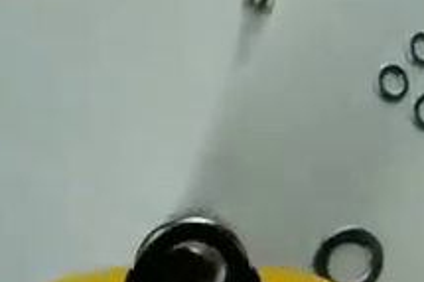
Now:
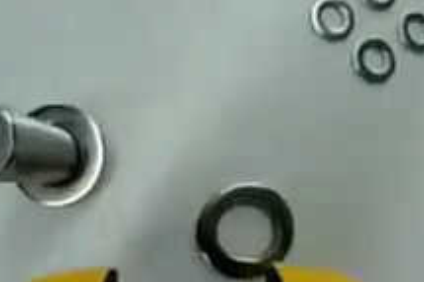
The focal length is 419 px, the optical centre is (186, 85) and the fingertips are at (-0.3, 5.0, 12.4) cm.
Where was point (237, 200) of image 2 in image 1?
[342, 238]
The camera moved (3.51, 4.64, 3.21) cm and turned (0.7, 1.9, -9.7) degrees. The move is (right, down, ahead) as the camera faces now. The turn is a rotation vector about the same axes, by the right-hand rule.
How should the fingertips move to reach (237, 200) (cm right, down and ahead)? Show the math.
In image 1: (342, 238)
Lens distortion: too large to triangulate
Depth by eye: about 15.0 cm
Right of the camera = (x - centre x) * depth / focal length = (237 - 186) * 15.0 / 419 = 1.8 cm
Down from the camera = (y - centre y) * depth / focal length = (200 - 85) * 15.0 / 419 = 4.1 cm
Offset = (right, down, depth) - fingertips = (1.8, 4.1, 15.0) - (-0.3, 5.0, 12.4) = (2.1, -0.9, 2.6) cm
Is that point where the fingertips would close? no
